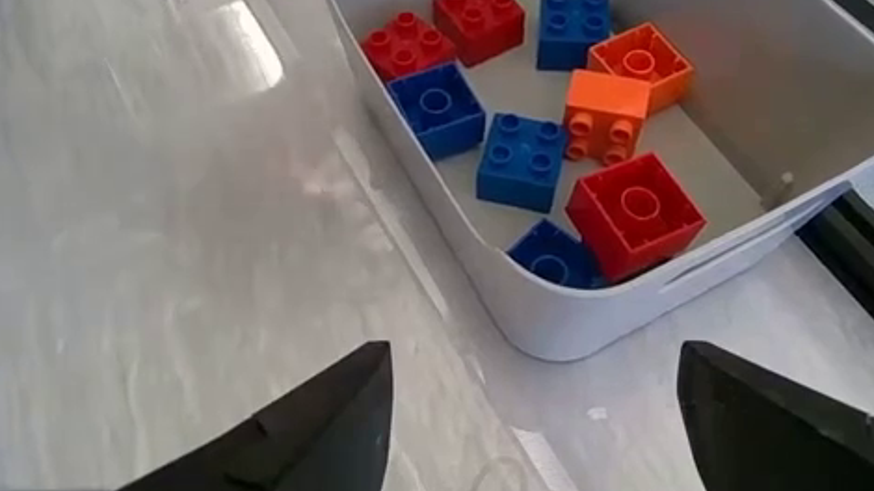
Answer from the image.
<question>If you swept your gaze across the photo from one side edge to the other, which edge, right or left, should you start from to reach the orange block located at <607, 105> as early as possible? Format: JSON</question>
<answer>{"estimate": "right"}</answer>
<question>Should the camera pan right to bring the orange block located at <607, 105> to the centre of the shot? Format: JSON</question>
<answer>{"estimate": "yes"}</answer>
